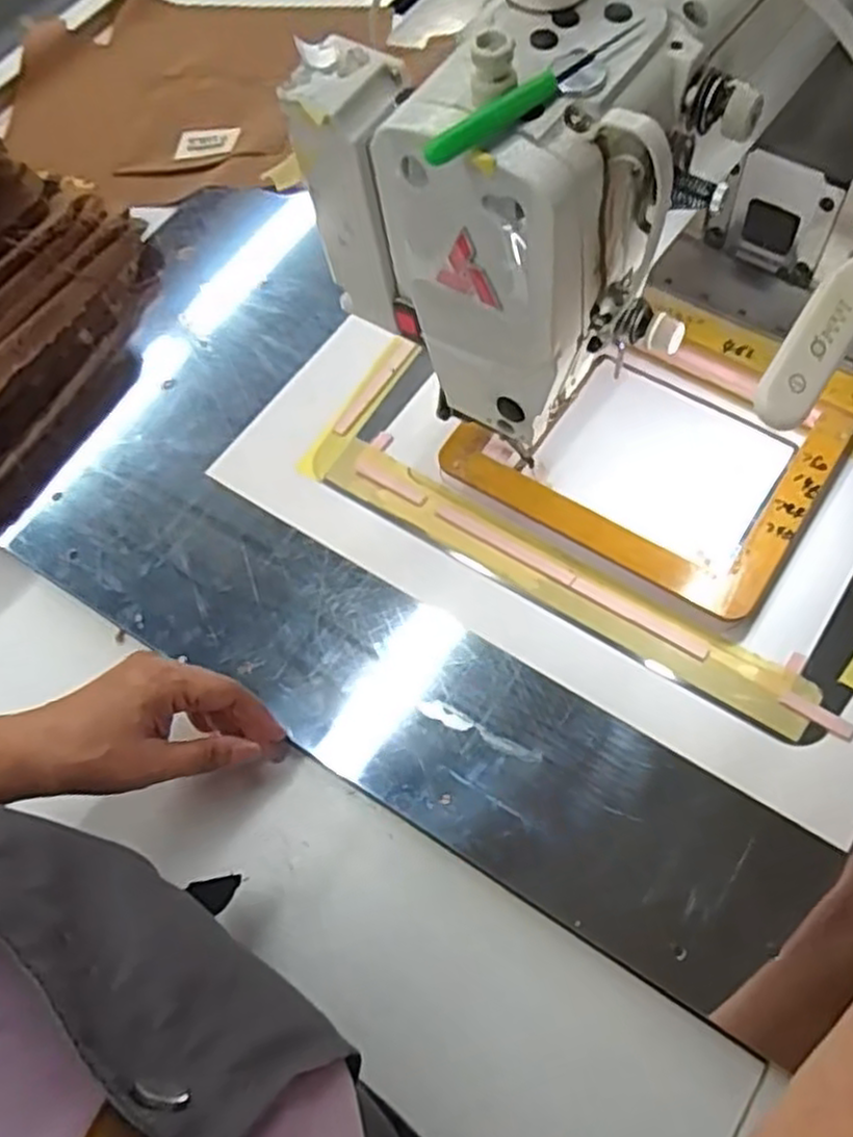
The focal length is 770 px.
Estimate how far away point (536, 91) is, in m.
0.307
